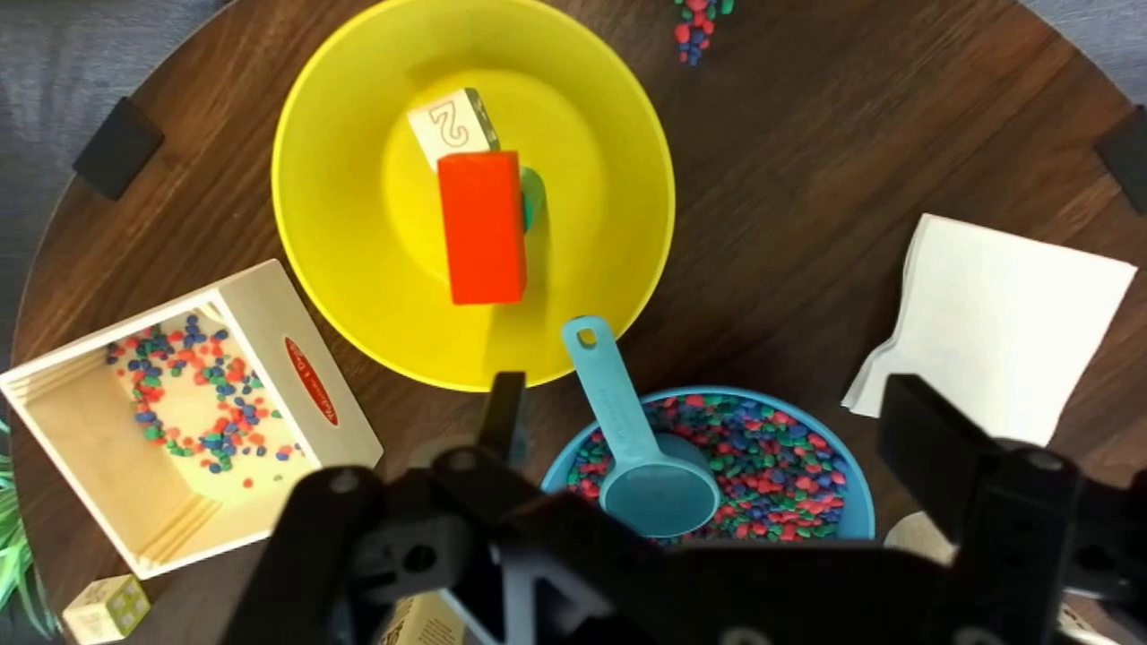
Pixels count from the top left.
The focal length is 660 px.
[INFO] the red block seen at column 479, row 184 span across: 31 millimetres
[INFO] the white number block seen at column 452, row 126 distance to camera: 305 millimetres
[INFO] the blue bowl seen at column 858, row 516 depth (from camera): 339 millimetres
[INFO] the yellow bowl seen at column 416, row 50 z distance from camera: 296 millimetres
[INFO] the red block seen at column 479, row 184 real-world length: 60 millimetres
